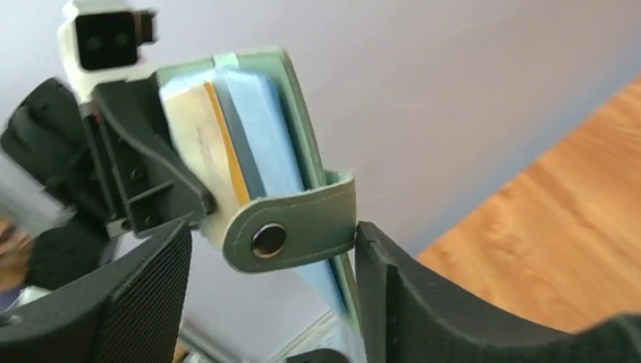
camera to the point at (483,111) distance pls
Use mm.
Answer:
702
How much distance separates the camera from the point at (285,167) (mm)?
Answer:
175
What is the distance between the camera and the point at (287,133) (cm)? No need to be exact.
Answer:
18
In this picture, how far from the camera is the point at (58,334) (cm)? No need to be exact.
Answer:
7
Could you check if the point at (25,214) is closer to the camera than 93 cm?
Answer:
yes
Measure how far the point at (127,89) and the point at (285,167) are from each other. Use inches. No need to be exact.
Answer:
7
